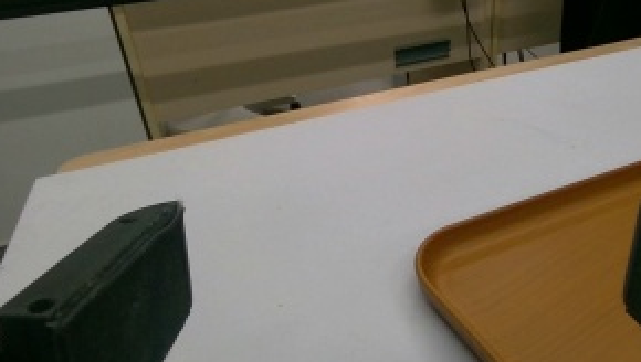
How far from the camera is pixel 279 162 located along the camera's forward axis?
1.180ft

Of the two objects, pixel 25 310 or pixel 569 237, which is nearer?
pixel 25 310

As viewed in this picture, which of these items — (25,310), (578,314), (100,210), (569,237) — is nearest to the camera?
(25,310)

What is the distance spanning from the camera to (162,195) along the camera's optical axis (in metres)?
0.33

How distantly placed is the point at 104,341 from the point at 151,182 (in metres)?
0.30

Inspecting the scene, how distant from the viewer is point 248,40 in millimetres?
1372

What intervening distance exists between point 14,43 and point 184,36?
385mm

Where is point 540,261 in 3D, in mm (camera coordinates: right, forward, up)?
(104, 219, -38)

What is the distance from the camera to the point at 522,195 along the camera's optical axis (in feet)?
0.91

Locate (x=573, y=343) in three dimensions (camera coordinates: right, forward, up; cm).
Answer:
(9.7, 17.4, -6.2)

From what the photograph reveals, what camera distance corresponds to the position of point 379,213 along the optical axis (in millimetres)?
280

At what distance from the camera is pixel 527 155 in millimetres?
322

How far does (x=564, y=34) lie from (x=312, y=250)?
4.762 ft

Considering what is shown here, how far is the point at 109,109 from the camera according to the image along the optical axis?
50.92 inches

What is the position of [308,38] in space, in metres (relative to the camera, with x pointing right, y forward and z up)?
(-0.032, 1.424, 0.418)

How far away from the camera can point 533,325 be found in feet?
0.61

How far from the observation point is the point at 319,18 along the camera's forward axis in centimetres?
140.8

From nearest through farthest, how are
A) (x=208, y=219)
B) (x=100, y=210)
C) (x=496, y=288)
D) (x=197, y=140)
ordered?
1. (x=496, y=288)
2. (x=208, y=219)
3. (x=100, y=210)
4. (x=197, y=140)

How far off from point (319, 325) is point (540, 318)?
0.09 m

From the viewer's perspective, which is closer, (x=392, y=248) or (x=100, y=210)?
(x=392, y=248)

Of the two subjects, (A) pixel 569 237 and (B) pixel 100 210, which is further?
(B) pixel 100 210

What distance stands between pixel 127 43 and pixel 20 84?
26.5 centimetres

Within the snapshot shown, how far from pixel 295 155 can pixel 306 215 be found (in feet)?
0.29
